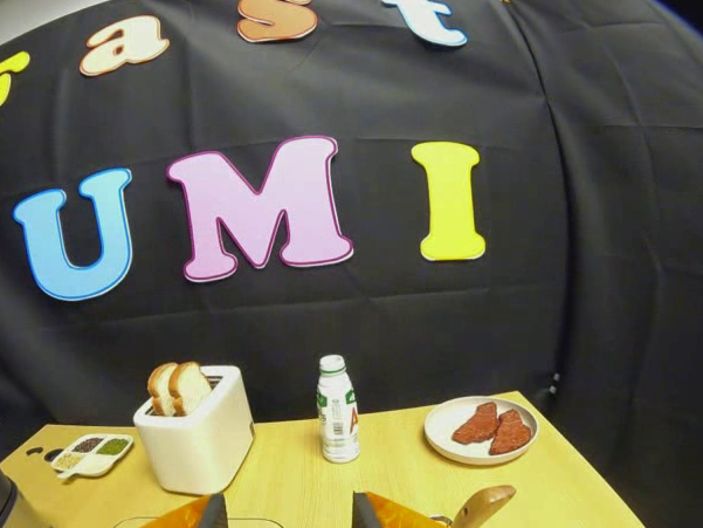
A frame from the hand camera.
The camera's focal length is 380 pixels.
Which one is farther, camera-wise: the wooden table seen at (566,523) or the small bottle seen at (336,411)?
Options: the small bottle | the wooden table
the small bottle
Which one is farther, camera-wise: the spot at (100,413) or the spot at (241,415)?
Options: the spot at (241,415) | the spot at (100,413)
the spot at (100,413)
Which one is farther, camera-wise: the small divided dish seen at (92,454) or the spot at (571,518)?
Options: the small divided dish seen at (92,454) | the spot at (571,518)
the small divided dish seen at (92,454)
